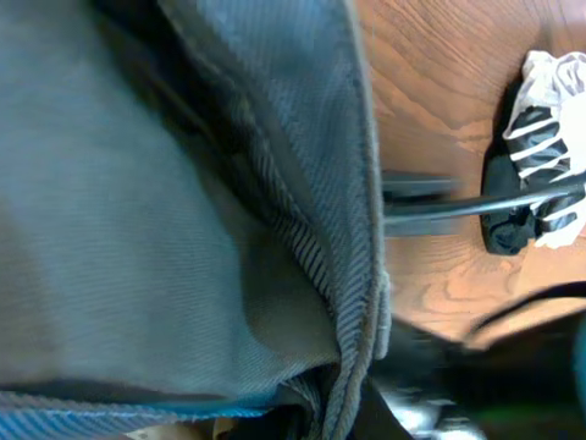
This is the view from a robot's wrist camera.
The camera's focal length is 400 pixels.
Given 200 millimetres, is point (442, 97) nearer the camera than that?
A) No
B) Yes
A) No
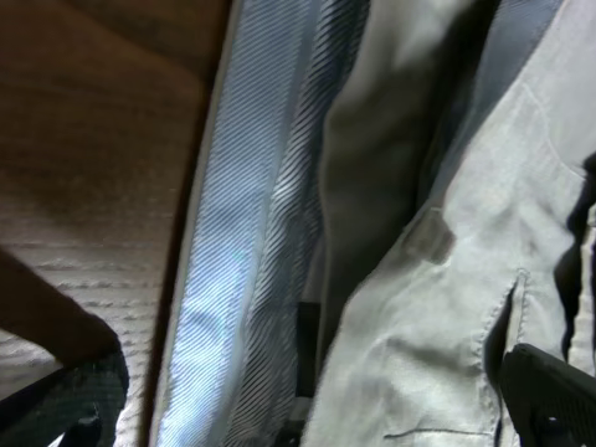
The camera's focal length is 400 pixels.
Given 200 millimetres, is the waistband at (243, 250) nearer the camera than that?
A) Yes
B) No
A) Yes
